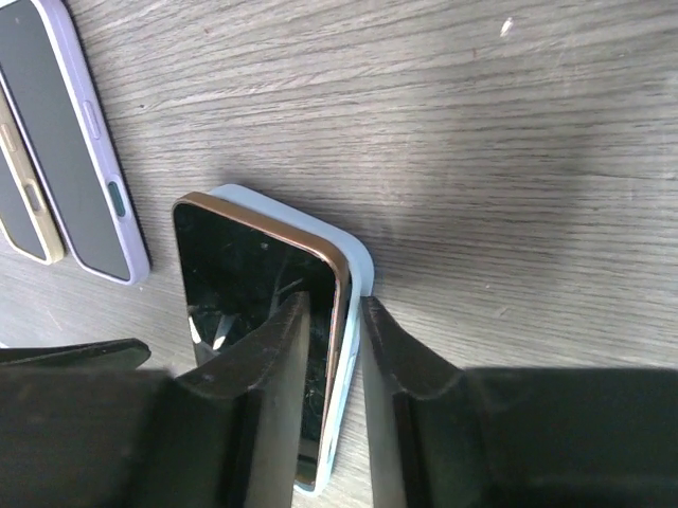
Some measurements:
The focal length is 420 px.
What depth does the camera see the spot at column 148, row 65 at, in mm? Maybe 174mm.
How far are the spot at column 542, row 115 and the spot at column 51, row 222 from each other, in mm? Close to 319mm.
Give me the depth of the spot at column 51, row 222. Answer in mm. Its depth is about 292mm.
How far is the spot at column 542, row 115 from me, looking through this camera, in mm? Close to 103mm.
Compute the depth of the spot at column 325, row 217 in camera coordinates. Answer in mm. Estimated at 156mm.
